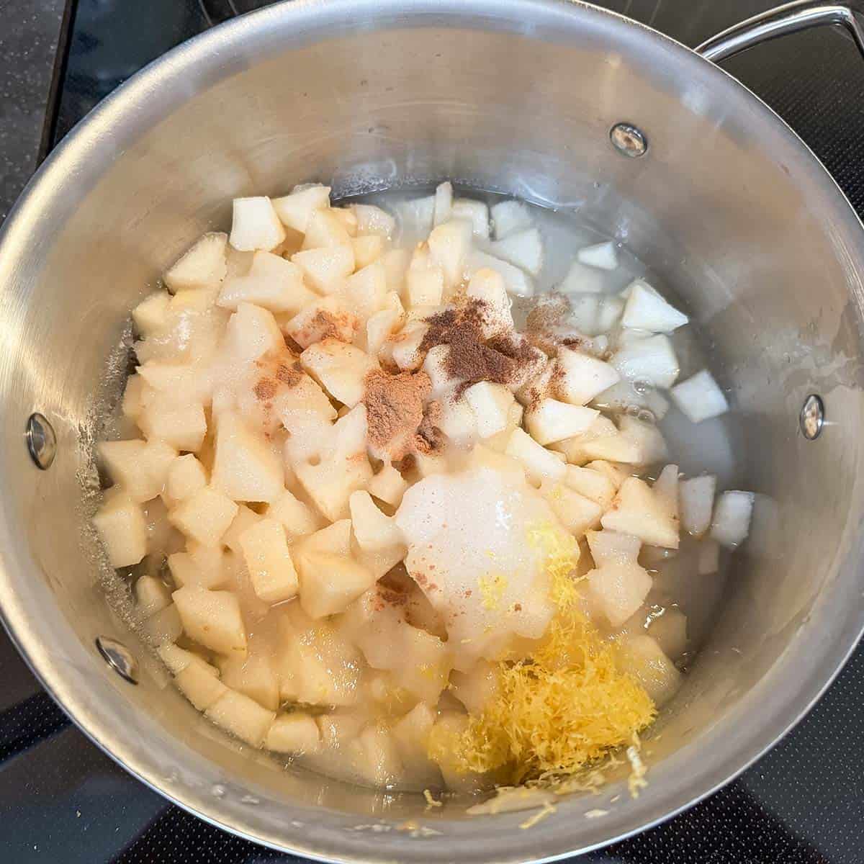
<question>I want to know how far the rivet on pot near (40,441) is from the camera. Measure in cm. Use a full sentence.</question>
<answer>The range from the camera to the rivet on pot near (40,441) is 25.4 cm.</answer>
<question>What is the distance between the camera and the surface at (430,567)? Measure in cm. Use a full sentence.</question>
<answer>From the look of it, the surface at (430,567) is 26.1 cm from the camera.</answer>
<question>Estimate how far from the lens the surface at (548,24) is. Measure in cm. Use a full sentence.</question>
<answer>From where the picture was taken, the surface at (548,24) is about 27.0 cm away.</answer>
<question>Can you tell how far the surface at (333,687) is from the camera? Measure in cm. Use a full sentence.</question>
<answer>The z-distance from the camera to the surface at (333,687) is 25.8 cm.</answer>
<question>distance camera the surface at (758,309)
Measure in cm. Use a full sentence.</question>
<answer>The surface at (758,309) sits 29.5 cm from the camera.</answer>
